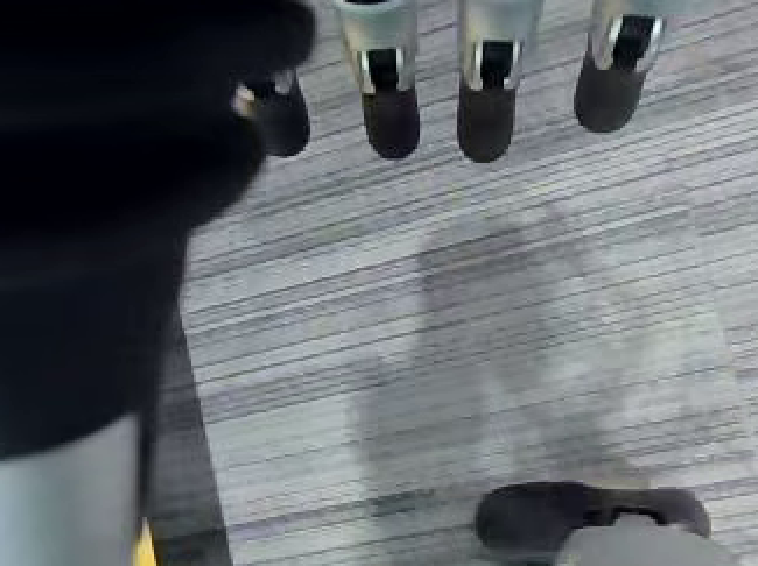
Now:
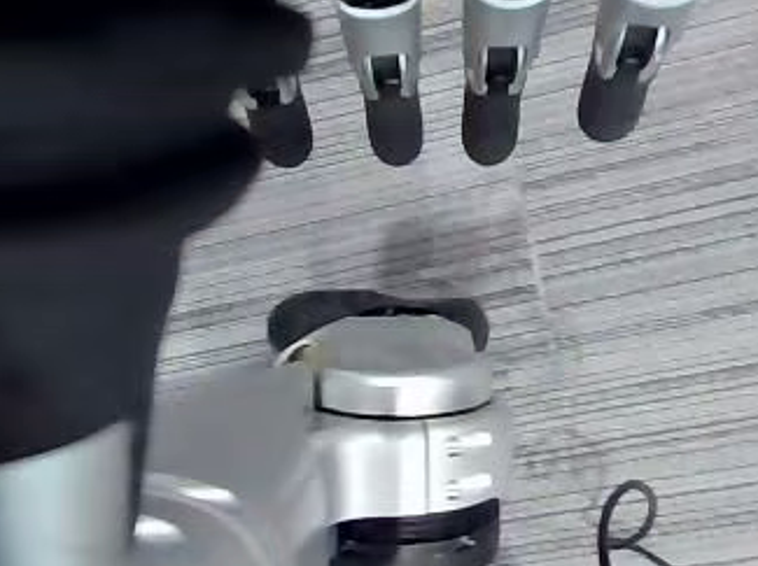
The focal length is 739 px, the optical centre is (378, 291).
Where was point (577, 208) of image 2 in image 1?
out of view
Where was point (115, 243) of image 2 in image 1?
on the gripper
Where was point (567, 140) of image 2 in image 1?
out of view
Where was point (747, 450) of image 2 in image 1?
out of view
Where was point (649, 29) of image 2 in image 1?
on the gripper
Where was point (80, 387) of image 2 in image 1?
on the gripper
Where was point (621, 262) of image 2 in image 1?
out of view
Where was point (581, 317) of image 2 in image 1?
out of view
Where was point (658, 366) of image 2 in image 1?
out of view
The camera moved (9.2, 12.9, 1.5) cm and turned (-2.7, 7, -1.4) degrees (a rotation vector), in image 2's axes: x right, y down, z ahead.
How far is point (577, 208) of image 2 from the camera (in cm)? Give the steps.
In image 1: out of view, so can't triangulate
Estimated depth ≈ 60.1 cm
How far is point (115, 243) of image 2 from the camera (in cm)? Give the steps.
In image 1: it moves with the camera, so can't triangulate
Estimated depth ≈ 6.1 cm
